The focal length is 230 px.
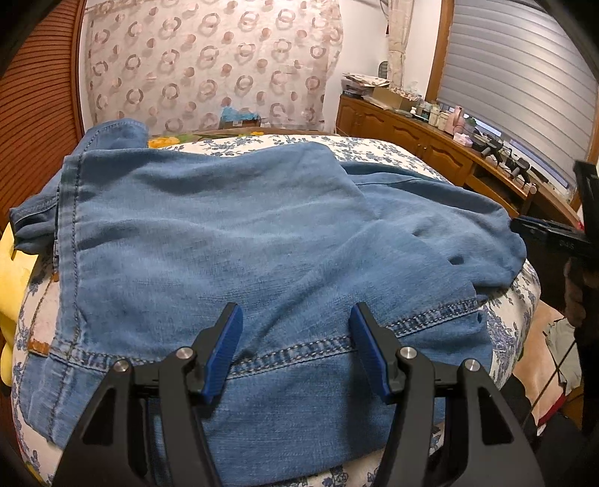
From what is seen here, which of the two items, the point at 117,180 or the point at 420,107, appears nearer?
the point at 117,180

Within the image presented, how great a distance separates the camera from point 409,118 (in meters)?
1.334

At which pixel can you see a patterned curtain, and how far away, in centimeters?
(210, 67), 131.5 centimeters

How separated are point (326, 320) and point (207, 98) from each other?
2034 millimetres

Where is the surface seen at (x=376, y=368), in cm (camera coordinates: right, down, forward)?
(2.9, 4.4, 7.3)

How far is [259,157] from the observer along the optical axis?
0.194m

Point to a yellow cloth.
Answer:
(11, 284)

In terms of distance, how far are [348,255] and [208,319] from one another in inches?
3.69

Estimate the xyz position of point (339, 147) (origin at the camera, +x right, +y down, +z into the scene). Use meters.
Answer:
(0.078, -0.188, 0.391)

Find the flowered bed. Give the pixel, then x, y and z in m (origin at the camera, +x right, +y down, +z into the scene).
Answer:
(374,149), at (0.157, -0.203, 0.420)

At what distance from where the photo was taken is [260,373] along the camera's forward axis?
0.298ft

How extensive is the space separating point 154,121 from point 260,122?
0.934 meters

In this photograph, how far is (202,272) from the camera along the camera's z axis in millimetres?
128

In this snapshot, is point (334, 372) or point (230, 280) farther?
point (230, 280)

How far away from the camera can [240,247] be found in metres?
0.145

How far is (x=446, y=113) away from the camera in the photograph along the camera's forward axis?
121.9 cm

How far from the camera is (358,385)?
0.299ft

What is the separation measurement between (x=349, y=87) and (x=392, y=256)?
2.272 meters

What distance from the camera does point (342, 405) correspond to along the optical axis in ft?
0.280

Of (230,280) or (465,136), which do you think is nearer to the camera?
(230,280)
